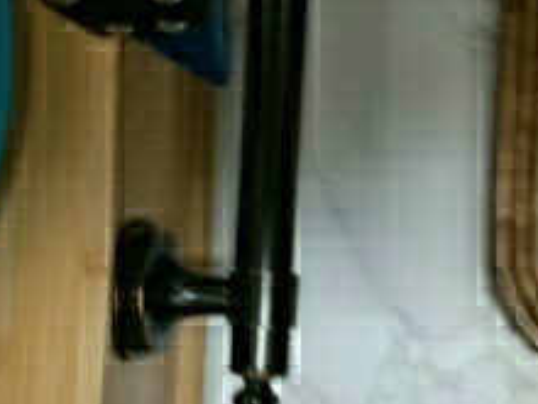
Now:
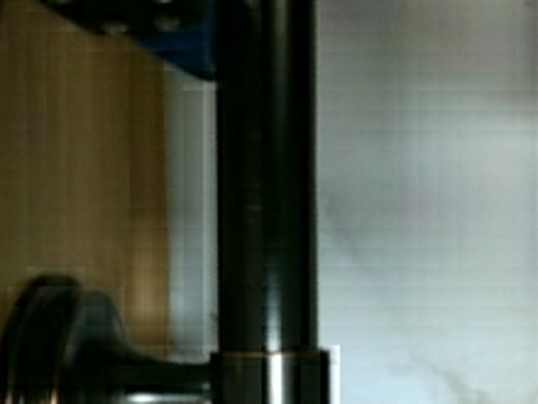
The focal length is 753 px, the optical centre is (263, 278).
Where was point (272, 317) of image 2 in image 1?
[265, 247]
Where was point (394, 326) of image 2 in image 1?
[365, 278]
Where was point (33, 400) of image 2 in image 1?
[130, 289]
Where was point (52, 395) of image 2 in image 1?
[140, 287]
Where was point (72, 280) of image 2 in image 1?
[150, 224]
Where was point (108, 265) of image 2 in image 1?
[173, 220]
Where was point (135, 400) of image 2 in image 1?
[185, 296]
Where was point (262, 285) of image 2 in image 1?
[263, 233]
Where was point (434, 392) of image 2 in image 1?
[389, 325]
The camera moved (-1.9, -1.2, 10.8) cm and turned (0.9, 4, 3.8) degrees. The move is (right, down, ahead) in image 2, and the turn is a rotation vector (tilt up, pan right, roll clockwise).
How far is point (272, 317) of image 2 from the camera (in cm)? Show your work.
In image 1: (265, 247)
Lens distortion: small
Corrected for the turn = (265, 247) rotated by (-0.9, -4, -3.8) degrees = (211, 260)
Parallax in x = 211 − 272 = -61 px
Pixels from centre = 211 − 263 = -52 px
Depth = (focal length × move right − pixels from centre × move ahead) ÷ parallax = (753 × (-1.9) − (-52) × 10.8) ÷ (-61) = (-1430.7 − (-561.6)) ÷ (-61) = -869.1 ÷ (-61) = 14.2 cm
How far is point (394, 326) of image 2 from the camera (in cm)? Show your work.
In image 1: (365, 278)
Lens distortion: small
Corrected for the turn = (365, 278) rotated by (-0.9, -4, -3.8) degrees = (312, 285)
Parallax in x = 312 − 394 = -82 px
Pixels from centre = 312 − 263 = 49 px
Depth = (focal length × move right − pixels from centre × move ahead) ÷ parallax = (753 × (-1.9) − 49 × 10.8) ÷ (-82) = (-1430.7 − 529.2) ÷ (-82) = -1959.9 ÷ (-82) = 23.9 cm
